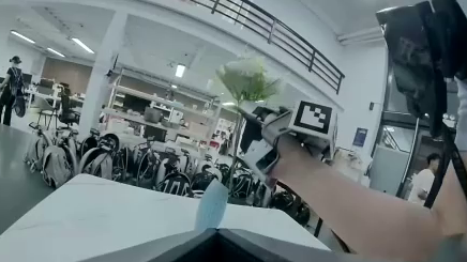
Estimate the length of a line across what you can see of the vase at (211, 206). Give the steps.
Physical size ≈ 5.5 cm
Edge pixels: (199, 202), (224, 212)
Apparent size = sqrt((224 - 199)^2 + (212 - 202)^2) = 27 px
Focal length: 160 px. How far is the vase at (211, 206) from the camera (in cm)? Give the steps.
Distance = focal length * physical size / apparent size = 160 * 5.5 / 27 = 32.6 cm
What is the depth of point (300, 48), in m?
3.063
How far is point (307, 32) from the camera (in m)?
3.060
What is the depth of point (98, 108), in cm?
211.8
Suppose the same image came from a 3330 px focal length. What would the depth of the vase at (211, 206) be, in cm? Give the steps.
Distance = focal length * physical size / apparent size = 3330 * 5.5 / 27 = 678.3 cm
